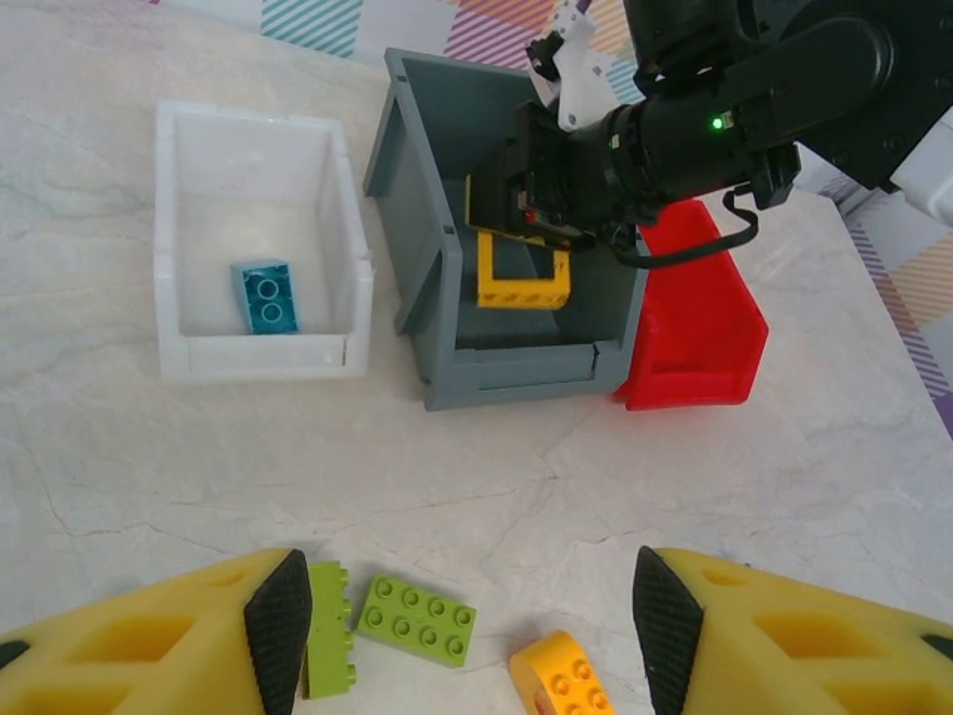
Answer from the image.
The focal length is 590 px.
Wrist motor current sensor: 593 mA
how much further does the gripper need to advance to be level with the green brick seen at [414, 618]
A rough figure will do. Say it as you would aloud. Sixteen centimetres
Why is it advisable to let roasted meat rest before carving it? Resting allows the meat to retain more of its juices when it is carved.
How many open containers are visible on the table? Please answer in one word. Three
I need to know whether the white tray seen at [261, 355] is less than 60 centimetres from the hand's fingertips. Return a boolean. True
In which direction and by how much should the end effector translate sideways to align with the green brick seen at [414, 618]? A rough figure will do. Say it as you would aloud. Three centimetres to the left
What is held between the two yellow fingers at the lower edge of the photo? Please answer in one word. Nothing
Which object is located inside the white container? A teal toy brick is inside the white container.
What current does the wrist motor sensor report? 593 mA
